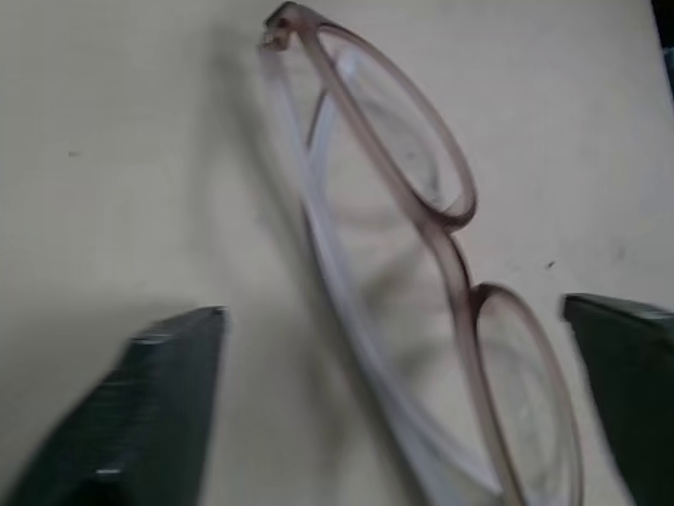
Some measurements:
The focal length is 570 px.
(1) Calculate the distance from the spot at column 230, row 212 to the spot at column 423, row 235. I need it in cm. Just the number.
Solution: 4.7
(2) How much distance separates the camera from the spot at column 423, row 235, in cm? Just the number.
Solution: 14.0
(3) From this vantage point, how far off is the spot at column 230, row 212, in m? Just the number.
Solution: 0.128
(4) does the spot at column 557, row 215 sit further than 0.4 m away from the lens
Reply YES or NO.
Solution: NO
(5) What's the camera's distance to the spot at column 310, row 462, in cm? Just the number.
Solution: 11.3
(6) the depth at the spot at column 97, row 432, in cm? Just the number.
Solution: 6.4
